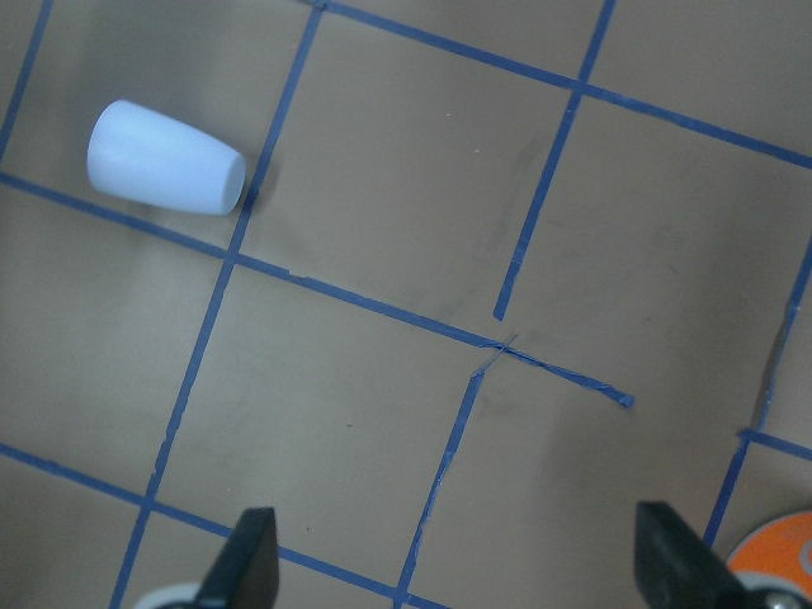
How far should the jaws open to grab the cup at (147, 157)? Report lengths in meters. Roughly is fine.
About 0.07 meters across.

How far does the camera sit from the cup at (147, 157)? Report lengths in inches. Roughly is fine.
The cup at (147, 157) sits about 18 inches away.

